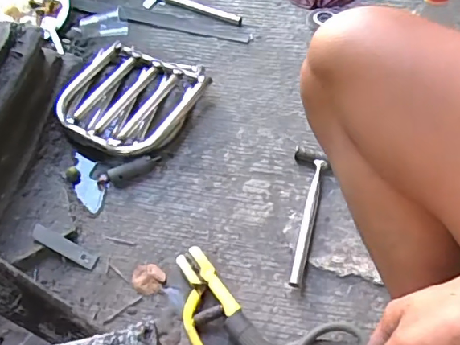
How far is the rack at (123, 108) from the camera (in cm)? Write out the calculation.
Opposite edges: (55, 114), (211, 80)
Real span ≈ 32.4 cm
Apparent span = √((211 − 55)² + (114 − 80)²) = 160 px
Focal length ≈ 490 px
Depth = focal length × real span ÷ apparent span = 490 × 32.4 ÷ 160 = 99.2 cm
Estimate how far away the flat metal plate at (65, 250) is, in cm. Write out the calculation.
Opposite edges: (33, 229), (96, 264)
Real span ≈ 12.1 cm
Apparent span = √((96 − 33)² + (264 − 229)²) = 72 px
Depth = focal length × real span ÷ apparent span = 490 × 12.1 ÷ 72 = 82.3 cm
